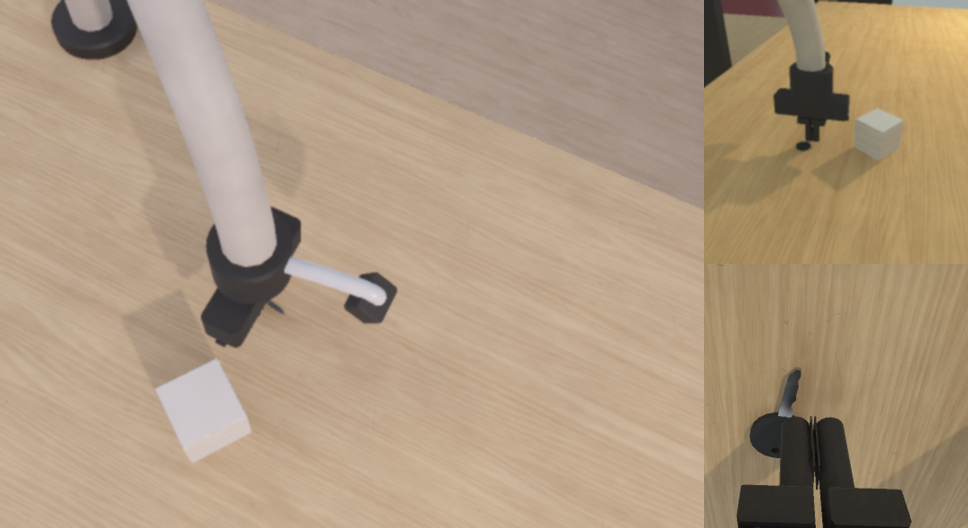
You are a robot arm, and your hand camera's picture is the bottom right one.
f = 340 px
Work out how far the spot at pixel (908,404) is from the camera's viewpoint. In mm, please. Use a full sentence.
From the viewpoint of this photo, the spot at pixel (908,404) is 145 millimetres away.
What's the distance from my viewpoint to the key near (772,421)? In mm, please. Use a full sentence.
The image puts the key near (772,421) at a depth of 141 millimetres.
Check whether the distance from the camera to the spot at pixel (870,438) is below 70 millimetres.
No
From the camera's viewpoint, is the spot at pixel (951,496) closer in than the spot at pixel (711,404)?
No
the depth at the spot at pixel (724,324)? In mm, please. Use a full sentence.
Relative to the camera, the spot at pixel (724,324) sits at a depth of 113 millimetres.
